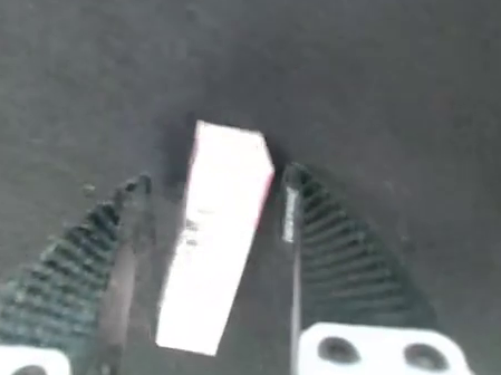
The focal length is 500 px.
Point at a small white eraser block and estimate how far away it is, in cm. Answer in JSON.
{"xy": [230, 164], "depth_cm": 11.2}
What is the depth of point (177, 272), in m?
0.13
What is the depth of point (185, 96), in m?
0.12
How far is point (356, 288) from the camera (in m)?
0.09
